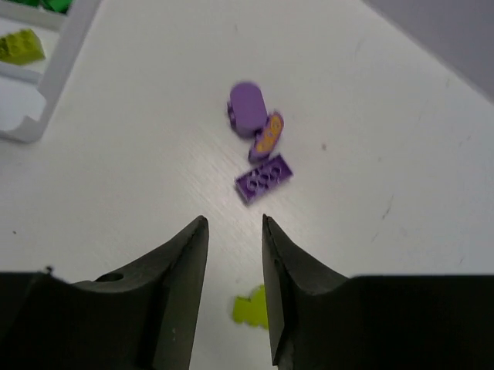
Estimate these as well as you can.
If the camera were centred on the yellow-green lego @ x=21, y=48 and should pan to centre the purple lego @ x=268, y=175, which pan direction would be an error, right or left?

Left.

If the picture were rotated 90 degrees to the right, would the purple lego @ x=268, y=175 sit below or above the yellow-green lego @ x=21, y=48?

Below.

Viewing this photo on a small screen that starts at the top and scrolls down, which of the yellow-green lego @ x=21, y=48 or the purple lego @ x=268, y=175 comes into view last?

The purple lego.

